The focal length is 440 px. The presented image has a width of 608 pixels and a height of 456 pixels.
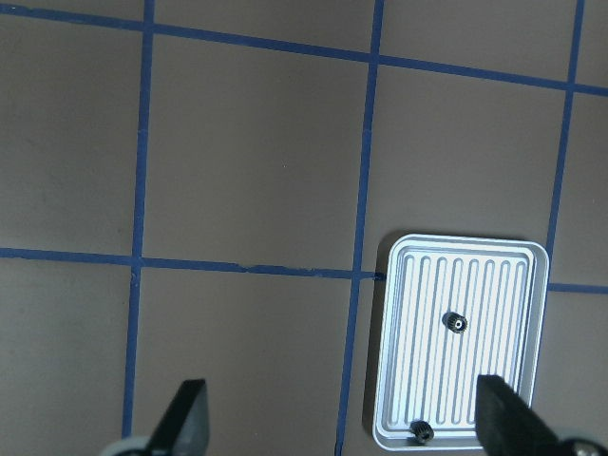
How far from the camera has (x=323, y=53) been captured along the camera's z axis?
0.474m

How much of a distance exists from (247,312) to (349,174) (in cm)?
19.1

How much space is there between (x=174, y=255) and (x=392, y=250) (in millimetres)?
240

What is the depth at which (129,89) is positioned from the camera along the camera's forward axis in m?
0.451

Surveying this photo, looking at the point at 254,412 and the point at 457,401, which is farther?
the point at 457,401

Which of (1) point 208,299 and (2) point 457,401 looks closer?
(1) point 208,299

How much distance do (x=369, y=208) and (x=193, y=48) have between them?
25.2cm

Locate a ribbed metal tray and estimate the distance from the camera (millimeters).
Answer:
(493,285), 528 millimeters

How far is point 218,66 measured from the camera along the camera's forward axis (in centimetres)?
46.1

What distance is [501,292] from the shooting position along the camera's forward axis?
0.531m

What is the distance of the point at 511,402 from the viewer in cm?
12.4

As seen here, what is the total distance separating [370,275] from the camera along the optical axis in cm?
50.8

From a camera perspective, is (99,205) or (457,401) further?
(457,401)

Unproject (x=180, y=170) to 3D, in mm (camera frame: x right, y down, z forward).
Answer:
(-132, -61, 466)

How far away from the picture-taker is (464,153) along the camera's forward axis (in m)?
0.508

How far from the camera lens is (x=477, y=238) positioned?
51.1cm

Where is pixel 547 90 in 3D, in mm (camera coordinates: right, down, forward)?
(282, -161, 515)

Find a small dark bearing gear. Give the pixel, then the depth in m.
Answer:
(457,323), 0.521 m

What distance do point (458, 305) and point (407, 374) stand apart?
0.102 meters
